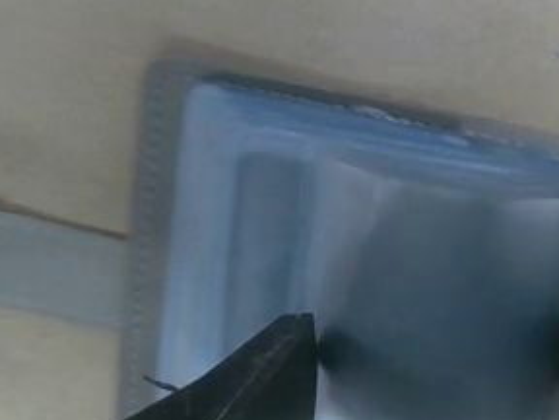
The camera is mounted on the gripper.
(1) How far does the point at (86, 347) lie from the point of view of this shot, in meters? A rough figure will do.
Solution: roughly 0.19 meters
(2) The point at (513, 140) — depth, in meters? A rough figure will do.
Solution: roughly 0.15 meters
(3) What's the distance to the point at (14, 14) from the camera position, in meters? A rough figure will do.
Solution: roughly 0.17 meters
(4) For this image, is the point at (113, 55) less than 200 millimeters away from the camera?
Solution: yes
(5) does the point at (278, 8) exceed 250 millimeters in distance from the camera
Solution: no
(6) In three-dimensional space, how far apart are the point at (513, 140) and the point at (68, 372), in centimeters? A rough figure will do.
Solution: roughly 11 centimeters
